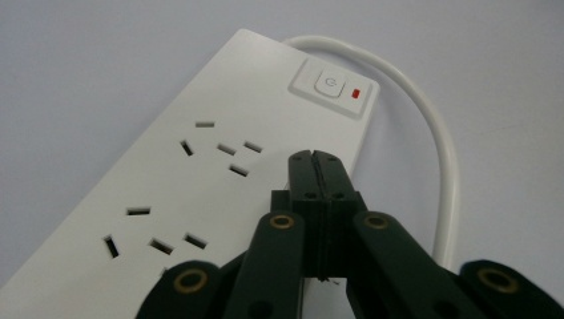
Tell me how far into the scene point (548, 166) sits, measured from the camera. In cm, please.
around 17.2 centimetres
Point to a switch, then give the depth in cm.
(330, 85), 14.4 centimetres
Locate a power strip with one point.
(200, 180)
